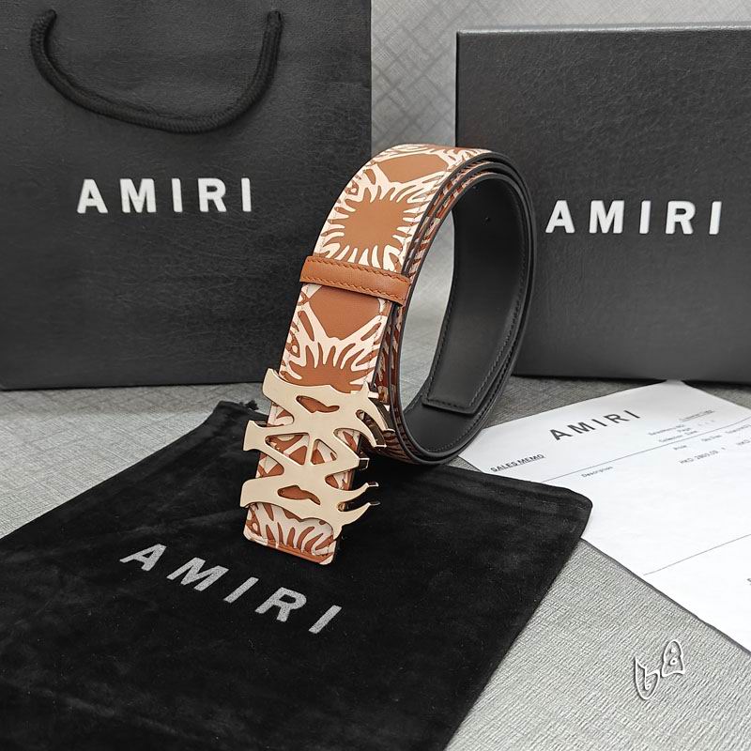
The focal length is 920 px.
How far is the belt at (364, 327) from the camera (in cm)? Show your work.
Edge pixels: (464, 148), (323, 563)
Actual size ≈ 18.0 cm
Size in pixels = √((464 - 323)² + (563 - 148)²) = 438 px
Distance = focal length · actual size / size in pixels = 920 · 18.0 / 438 = 37.8 cm
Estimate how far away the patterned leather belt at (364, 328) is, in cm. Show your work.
Edge pixels: (464, 148), (324, 563)
Actual size ≈ 18.0 cm
Size in pixels = √((464 - 324)² + (563 - 148)²) = 438 px
Distance = focal length · actual size / size in pixels = 920 · 18.0 / 438 = 37.8 cm
